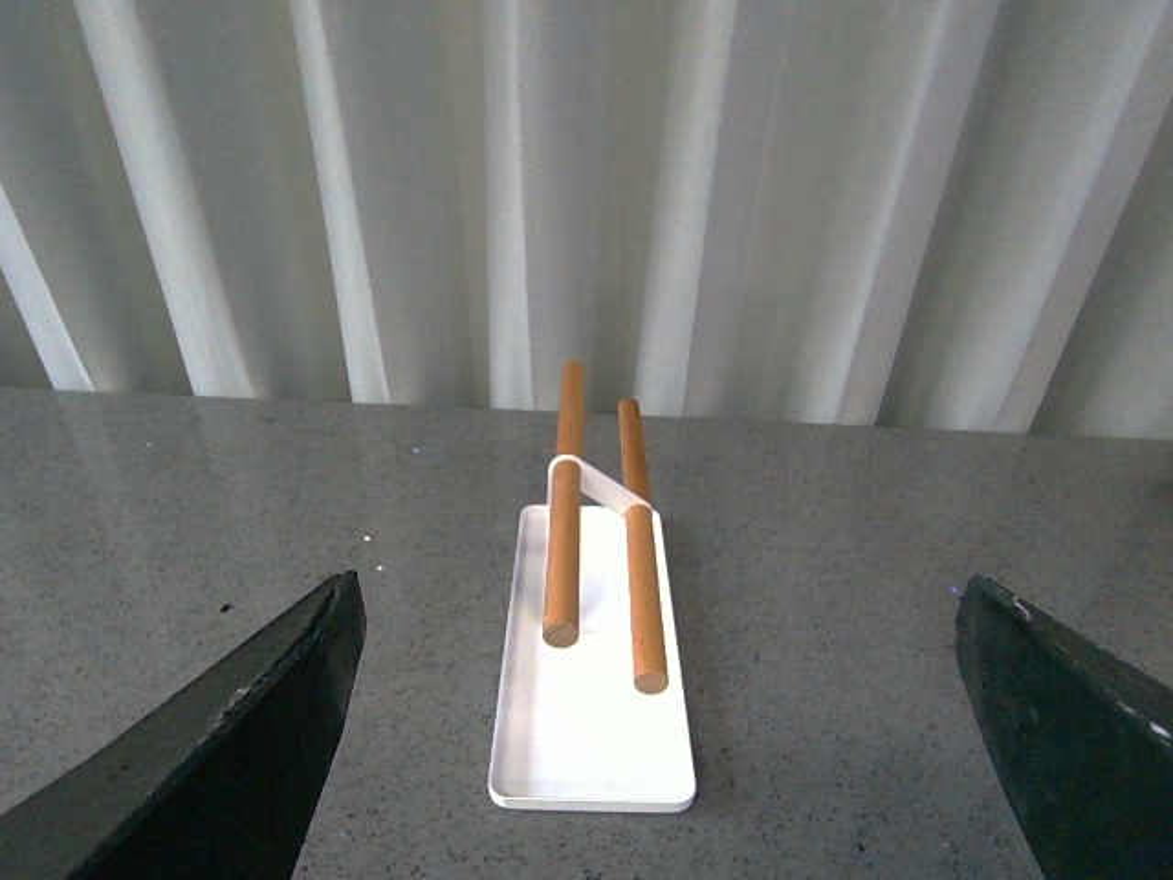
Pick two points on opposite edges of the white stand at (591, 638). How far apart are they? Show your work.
True span ≈ 17.3 cm
Edge pixels: (591, 466), (591, 809)
Apparent span = 809 − 466 = 343 px
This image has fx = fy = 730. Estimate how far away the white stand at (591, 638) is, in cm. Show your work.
Depth = focal length × true span / apparent span = 730 × 17.3 / 343 = 36.8 cm
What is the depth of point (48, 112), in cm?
60.5
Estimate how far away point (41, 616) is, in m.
0.467
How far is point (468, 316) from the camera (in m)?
0.718
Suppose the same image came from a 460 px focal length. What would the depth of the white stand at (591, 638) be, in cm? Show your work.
Depth = focal length × true span / apparent span = 460 × 17.3 / 343 = 23.2 cm
